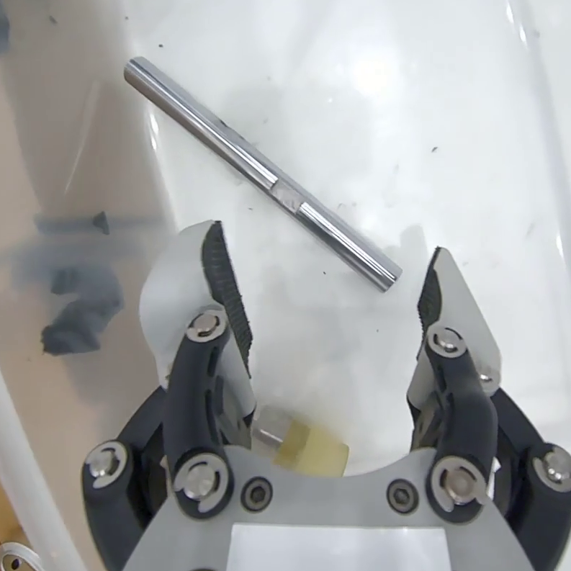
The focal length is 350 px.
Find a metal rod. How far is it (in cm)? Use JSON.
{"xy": [262, 176], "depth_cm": 15.8}
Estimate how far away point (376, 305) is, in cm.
16.0
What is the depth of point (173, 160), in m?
0.16
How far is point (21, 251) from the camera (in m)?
0.10
